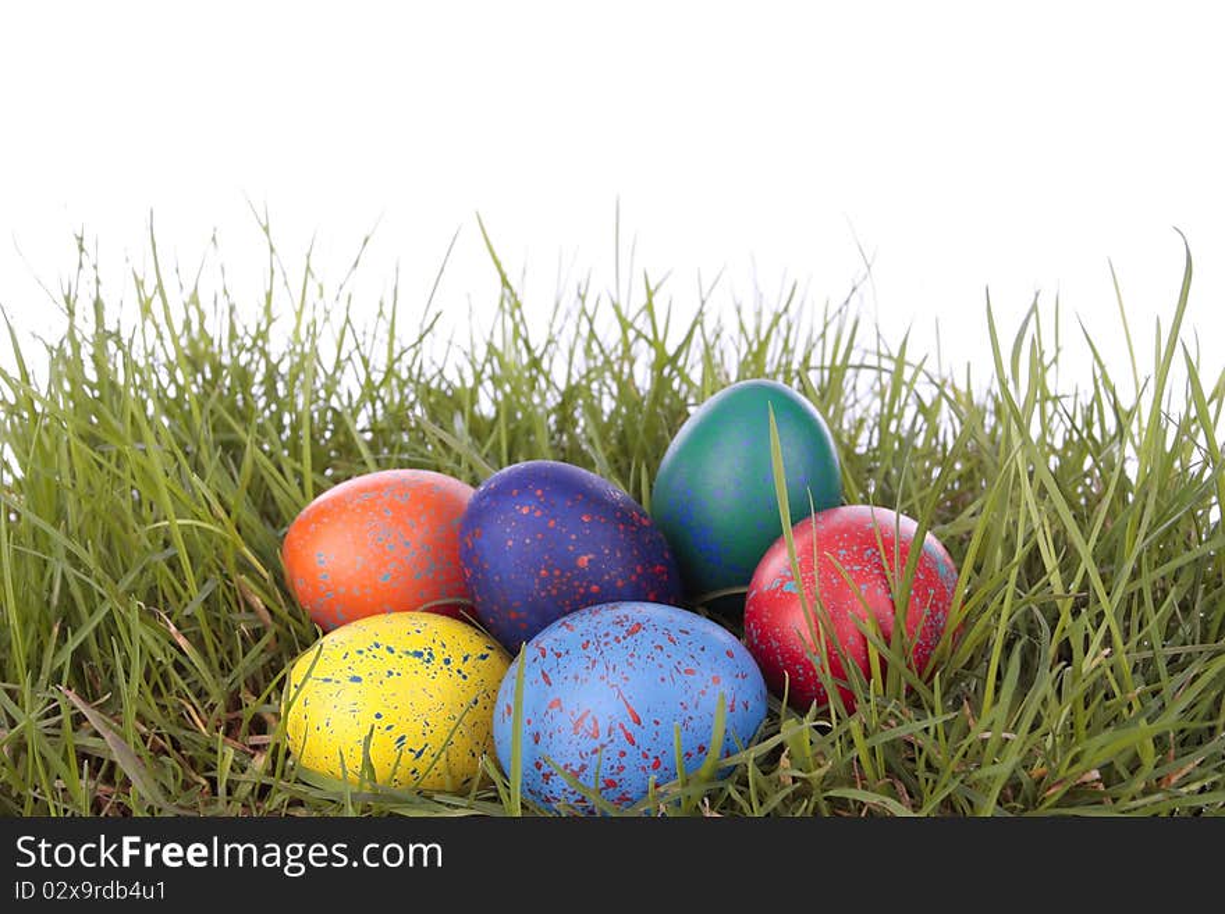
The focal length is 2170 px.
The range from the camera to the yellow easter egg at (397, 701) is 46 cm.
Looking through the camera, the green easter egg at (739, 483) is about 50 cm away.
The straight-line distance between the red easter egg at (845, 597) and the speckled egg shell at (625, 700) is 6 cm.
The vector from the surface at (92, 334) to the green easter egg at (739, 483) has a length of 20 cm.
